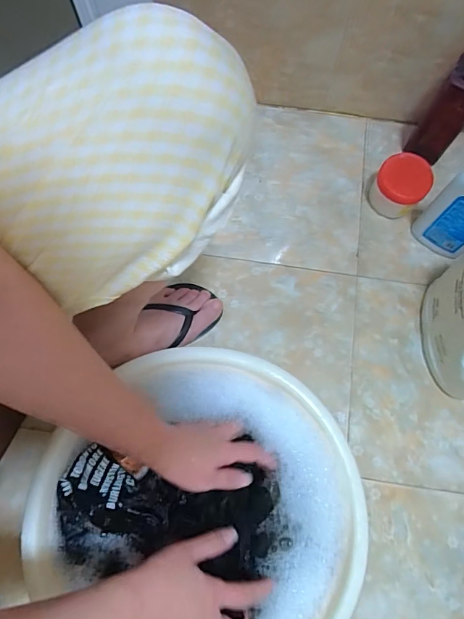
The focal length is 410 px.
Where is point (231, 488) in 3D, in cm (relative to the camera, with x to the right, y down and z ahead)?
(0.0, 18.7, 43.1)

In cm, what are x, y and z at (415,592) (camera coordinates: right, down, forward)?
(23.3, 36.0, 52.2)

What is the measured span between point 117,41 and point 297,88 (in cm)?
54.6

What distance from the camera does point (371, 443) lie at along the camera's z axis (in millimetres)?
577

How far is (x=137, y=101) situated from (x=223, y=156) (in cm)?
6.1

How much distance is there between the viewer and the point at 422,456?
1.872 feet

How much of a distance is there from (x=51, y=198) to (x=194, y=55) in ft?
0.389

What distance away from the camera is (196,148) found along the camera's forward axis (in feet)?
0.807

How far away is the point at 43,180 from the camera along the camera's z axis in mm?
246

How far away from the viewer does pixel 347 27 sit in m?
0.582

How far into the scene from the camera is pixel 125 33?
0.224m

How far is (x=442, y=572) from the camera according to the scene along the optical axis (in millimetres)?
530

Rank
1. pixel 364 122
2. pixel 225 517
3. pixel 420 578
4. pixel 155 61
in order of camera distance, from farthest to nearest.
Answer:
pixel 364 122
pixel 420 578
pixel 225 517
pixel 155 61

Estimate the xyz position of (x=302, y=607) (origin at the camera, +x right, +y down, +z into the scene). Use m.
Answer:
(0.072, 0.305, 0.419)

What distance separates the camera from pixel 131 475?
1.467 feet

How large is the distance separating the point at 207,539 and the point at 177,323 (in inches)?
10.66

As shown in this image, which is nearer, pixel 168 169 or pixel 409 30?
pixel 168 169

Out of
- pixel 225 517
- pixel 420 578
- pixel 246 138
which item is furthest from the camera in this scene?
pixel 420 578

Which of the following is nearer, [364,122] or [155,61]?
[155,61]

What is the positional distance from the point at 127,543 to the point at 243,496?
13.5cm

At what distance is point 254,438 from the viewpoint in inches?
18.24

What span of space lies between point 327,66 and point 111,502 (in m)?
0.685

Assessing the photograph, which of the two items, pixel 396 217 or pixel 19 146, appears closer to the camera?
pixel 19 146
